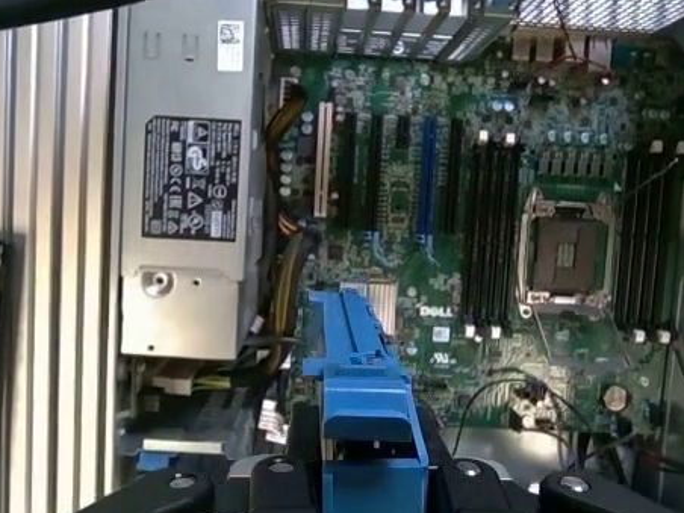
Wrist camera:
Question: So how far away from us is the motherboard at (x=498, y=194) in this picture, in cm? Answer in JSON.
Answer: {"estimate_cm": 47}

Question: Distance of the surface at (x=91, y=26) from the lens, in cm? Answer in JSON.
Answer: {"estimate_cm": 47}

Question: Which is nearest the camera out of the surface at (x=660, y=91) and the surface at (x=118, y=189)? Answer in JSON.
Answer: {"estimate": "surface at (x=118, y=189)"}

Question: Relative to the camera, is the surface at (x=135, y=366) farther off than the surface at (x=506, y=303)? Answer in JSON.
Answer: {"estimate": false}

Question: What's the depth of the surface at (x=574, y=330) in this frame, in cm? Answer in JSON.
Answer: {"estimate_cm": 49}

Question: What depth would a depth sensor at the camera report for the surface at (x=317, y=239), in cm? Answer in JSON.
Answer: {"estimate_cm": 40}

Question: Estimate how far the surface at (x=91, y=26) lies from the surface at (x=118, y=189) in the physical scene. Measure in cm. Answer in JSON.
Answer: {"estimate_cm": 23}

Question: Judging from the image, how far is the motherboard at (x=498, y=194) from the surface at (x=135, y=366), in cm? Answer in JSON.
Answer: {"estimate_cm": 30}

